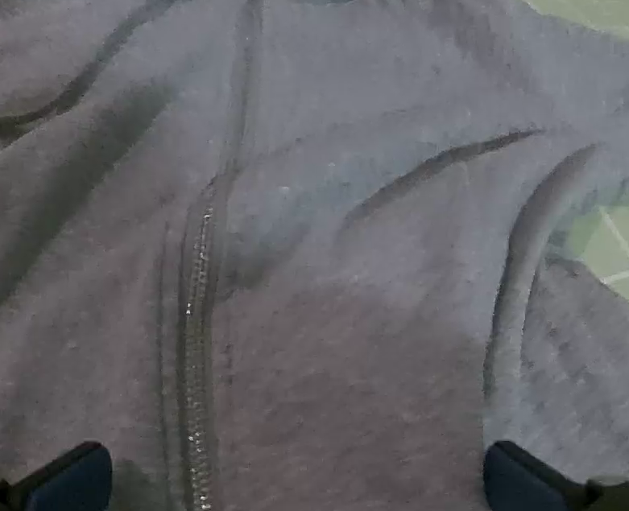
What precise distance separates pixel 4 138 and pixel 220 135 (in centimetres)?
9.8

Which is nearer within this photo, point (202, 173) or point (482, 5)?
point (202, 173)

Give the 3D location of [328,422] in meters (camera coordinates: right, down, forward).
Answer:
(0.004, 0.050, 0.175)

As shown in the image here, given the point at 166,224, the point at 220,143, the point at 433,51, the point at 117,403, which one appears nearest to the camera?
the point at 117,403

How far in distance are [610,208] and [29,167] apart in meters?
0.255

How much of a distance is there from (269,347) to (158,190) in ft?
0.266

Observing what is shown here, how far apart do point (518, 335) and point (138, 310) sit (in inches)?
4.92

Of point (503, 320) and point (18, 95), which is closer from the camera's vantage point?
point (503, 320)

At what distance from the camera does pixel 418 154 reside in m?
0.240

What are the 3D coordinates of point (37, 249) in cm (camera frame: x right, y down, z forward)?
(-10.4, -0.4, 21.0)

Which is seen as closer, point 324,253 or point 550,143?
point 324,253

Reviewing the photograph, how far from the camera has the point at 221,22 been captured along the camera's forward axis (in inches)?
11.63

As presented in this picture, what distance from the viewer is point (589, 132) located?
28.6cm

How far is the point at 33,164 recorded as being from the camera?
21.8cm

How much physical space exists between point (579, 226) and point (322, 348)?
138 mm

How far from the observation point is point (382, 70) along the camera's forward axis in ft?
0.936

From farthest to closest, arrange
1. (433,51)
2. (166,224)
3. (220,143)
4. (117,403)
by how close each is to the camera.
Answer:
(433,51)
(220,143)
(166,224)
(117,403)

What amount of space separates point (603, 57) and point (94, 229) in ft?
1.030

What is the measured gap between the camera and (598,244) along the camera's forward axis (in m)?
0.245

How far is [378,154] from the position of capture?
0.237 m

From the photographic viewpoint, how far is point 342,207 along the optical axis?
220 millimetres

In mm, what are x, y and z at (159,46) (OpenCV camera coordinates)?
(-76, -105, 279)

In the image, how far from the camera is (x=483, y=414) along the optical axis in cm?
17.6
